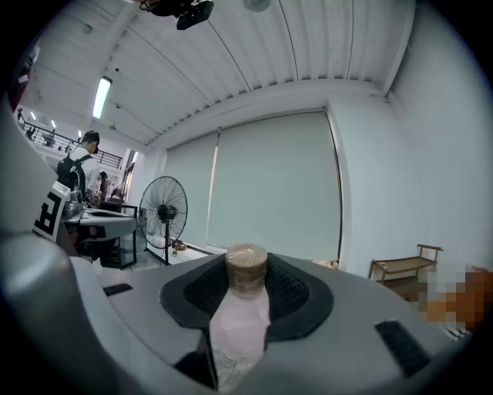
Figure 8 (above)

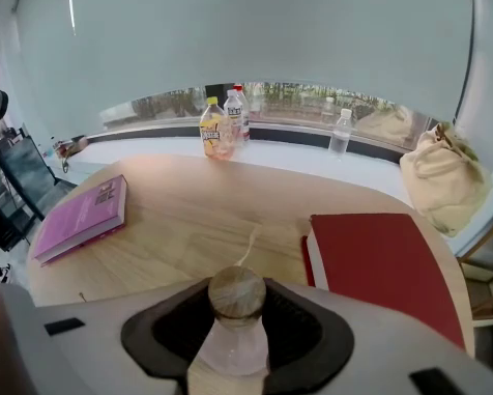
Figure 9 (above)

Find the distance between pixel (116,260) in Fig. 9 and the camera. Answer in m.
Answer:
0.2 metres
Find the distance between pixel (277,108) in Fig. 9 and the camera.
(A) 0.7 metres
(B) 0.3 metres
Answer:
A
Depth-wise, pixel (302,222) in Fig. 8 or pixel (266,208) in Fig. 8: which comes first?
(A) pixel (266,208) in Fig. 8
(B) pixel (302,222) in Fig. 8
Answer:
B
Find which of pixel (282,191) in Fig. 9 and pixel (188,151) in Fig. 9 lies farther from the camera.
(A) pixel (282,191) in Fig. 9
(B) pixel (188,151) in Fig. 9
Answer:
B
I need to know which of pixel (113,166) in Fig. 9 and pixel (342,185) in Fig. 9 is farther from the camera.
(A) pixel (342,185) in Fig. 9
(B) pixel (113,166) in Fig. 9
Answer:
B
